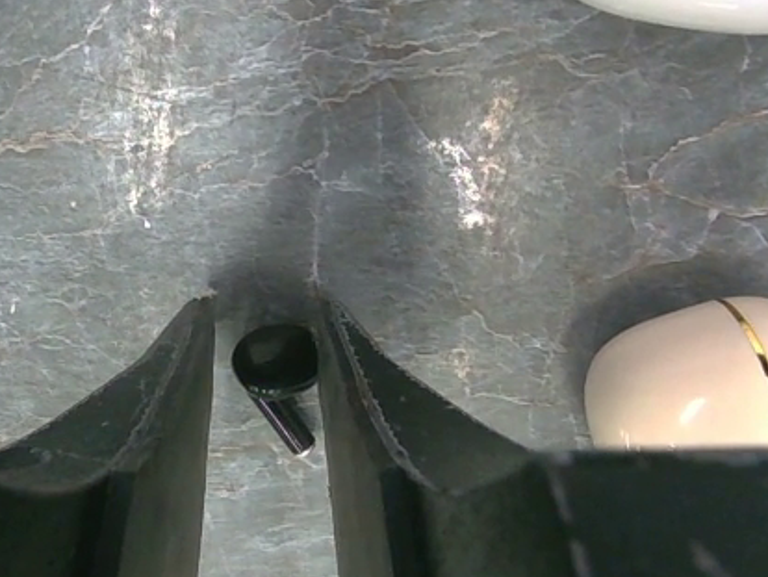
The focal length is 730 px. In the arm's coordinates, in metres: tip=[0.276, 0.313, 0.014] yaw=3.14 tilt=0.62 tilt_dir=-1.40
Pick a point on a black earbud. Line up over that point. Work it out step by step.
Black earbud: at (277, 368)
Where the gripper would land: (269, 310)
Offset right in the image ≈ 0.002 m
Offset up in the image ≈ -0.010 m
Image right, in the arm's axes = (cos(yaw), sin(yaw)) = (cos(3.14), sin(3.14)) = (-1.000, 0.002)
Image up, in the arm's axes = (-sin(yaw), cos(yaw)) = (-0.002, -1.000)
Move = offset right · image right + offset up · image up = 0.002 · (-1.000, 0.002) + (-0.010) · (-0.002, -1.000) = (-0.002, 0.010) m
Goal = tip + move = (0.276, 0.313) + (-0.002, 0.010) = (0.274, 0.323) m
Distance to move = √((-0.002)² + 0.010²) = 0.010 m
Lined up before moving (within 0.02 m)? 0.010 < 0.02, so yes
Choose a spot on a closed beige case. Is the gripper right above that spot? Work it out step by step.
Closed beige case: at (726, 392)
Where the gripper would land: (269, 310)
Offset right in the image ≈ 0.082 m
Offset up in the image ≈ -0.004 m
Image right, in the arm's axes = (cos(yaw), sin(yaw)) = (cos(3.14), sin(3.14)) = (-1.000, 0.002)
Image up, in the arm's axes = (-sin(yaw), cos(yaw)) = (-0.002, -1.000)
Move = offset right · image right + offset up · image up = 0.082 · (-1.000, 0.002) + (-0.004) · (-0.002, -1.000) = (-0.082, 0.004) m
Goal = tip + move = (0.276, 0.313) + (-0.082, 0.004) = (0.194, 0.317) m
Distance to move = √((-0.082)² + 0.004²) = 0.082 m
Lined up (within 0.02 m)? 0.082 ≥ 0.02, so no
